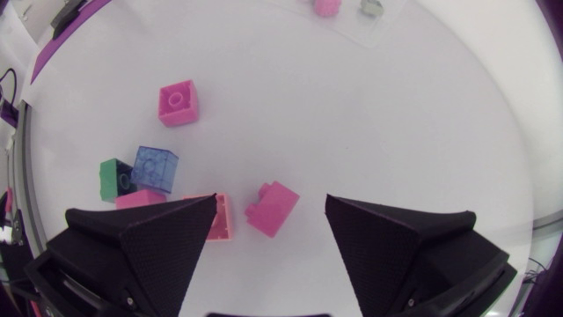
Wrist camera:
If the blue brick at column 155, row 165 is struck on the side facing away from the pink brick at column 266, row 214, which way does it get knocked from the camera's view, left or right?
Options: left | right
right
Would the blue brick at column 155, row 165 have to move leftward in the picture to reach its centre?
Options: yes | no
no
